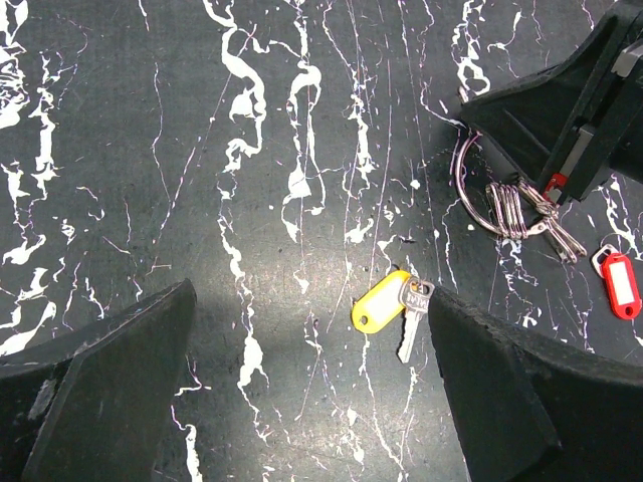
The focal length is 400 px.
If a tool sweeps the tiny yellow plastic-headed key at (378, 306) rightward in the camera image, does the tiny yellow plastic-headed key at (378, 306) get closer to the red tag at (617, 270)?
Yes
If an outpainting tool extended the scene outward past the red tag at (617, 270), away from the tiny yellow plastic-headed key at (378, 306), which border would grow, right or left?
Right
